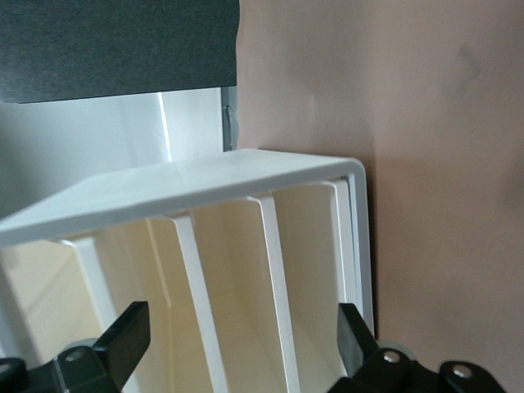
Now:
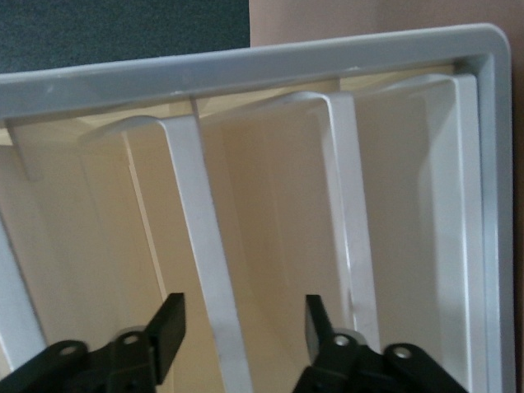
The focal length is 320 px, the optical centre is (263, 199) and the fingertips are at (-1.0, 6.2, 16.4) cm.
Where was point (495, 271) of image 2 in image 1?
[360, 286]
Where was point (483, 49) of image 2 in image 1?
[348, 172]
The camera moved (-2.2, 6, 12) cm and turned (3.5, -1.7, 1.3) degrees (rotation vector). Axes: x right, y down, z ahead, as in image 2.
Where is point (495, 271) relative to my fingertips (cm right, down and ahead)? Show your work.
Same point in image 1: (360, 286)
Lens distortion: small
Without the rotation = (360, 286) rotated by (-3.5, 1.7, -1.3) degrees = (375, 306)
Disparity in x = 375 - 495 = -120 px
Pixels from centre = 375 - 263 = 112 px
Depth = (focal length × move right - pixels from centre × move ahead) / disparity = (320 × (-2.2) - 112 × 12) / (-120) = (-704 - 1344) / (-120) = -2048 / (-120) = 17.1 cm
Right of the camera ≈ 12.6 cm
Down from the camera ≈ 3.9 cm
Offset = (right, down, depth) - fingertips = (12.6, 3.9, 17.1) - (-1.0, 6.2, 16.4) = (13.6, -2.3, 0.7) cm
Is that point where the fingertips would close? no
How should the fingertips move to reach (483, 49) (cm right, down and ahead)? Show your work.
Same point in image 1: (348, 172)
Lens distortion: small
Without the rotation = (348, 172) rotated by (-3.5, 1.7, -1.3) degrees = (358, 189)
Disparity in y = 189 - 49 = 140 px
Pixels from centre = 189 - 199 = -10 px
Depth = (focal length × move down - pixels from centre × move ahead) / disparity = (320 × 6 - (-10) × 12) / 140 = (1920 - (-120)) / 140 = 2040 / 140 = 14.6 cm
Right of the camera = (x - centre x) × depth / focal length = (483 - 263) × 14.6 / 320 = 10.0 cm
Down from the camera = (y - centre y) × depth / focal length = (49 - 199) × 14.6 / 320 = -6.8 cm
Offset = (right, down, depth) - fingertips = (10.0, -6.8, 14.6) - (-1.0, 6.2, 16.4) = (11.0, -13.0, -1.8) cm
Is that point where the fingertips would close? no
